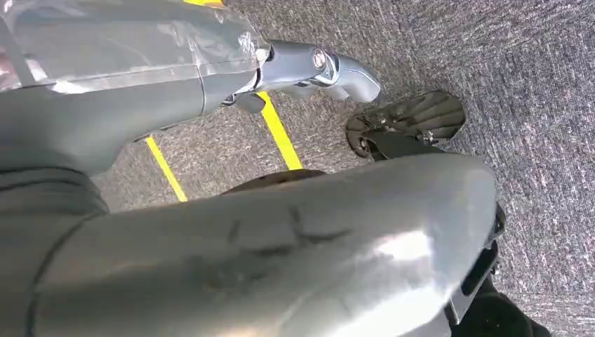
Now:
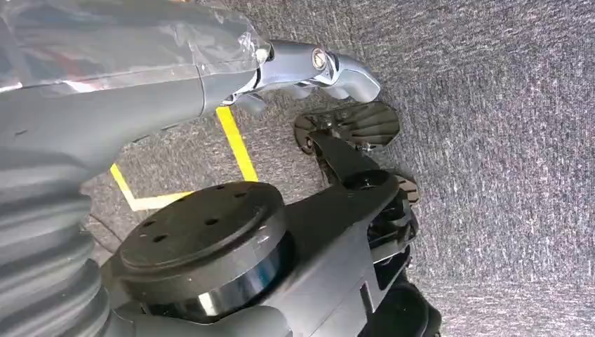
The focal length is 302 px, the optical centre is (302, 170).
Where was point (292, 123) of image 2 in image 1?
[343, 127]
